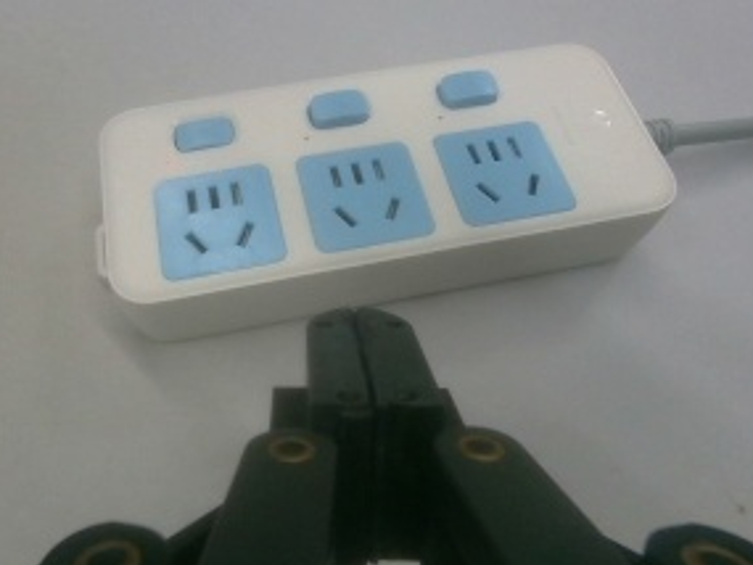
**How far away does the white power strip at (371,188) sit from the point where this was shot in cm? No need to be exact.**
17

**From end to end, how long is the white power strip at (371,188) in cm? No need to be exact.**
17

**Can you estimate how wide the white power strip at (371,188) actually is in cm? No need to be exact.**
7

